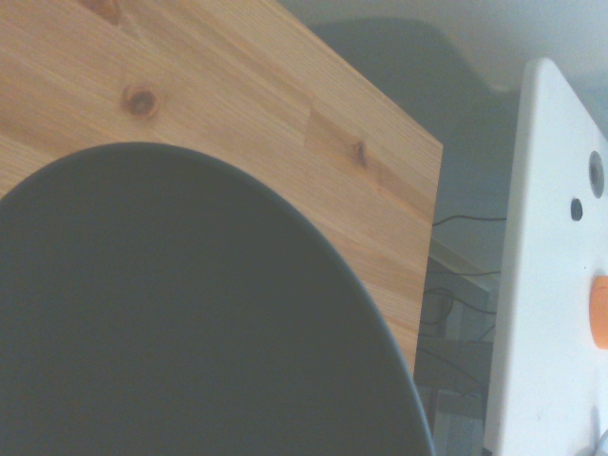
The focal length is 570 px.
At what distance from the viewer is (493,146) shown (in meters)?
1.104

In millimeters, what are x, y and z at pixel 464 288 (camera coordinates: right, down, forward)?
(525, 173, 1862)

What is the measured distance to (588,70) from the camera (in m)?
0.858

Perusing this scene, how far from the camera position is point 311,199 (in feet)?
1.369

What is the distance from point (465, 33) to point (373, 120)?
1.478 ft

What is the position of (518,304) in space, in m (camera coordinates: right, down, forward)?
(0.233, 0.075, 0.621)

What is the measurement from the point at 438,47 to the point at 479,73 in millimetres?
86

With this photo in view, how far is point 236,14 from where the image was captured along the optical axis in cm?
37.4

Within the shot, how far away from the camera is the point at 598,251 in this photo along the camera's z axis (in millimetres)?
841

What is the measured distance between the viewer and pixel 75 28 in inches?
11.58

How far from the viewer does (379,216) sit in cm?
47.8

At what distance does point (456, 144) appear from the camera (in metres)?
1.125

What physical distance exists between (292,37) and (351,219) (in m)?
0.142

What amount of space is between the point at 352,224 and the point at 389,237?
0.165ft

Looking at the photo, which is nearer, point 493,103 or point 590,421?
point 590,421

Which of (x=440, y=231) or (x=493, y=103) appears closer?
(x=493, y=103)

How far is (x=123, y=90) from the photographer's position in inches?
12.29

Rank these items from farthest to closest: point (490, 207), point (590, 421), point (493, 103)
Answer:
point (490, 207), point (493, 103), point (590, 421)

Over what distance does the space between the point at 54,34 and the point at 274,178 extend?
15.9 cm

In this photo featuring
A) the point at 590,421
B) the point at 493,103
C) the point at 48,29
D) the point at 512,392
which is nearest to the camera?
the point at 48,29

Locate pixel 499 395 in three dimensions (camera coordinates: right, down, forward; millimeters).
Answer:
(203, 165, 594)

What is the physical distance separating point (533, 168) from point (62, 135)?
548 mm

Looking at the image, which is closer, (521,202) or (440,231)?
(521,202)
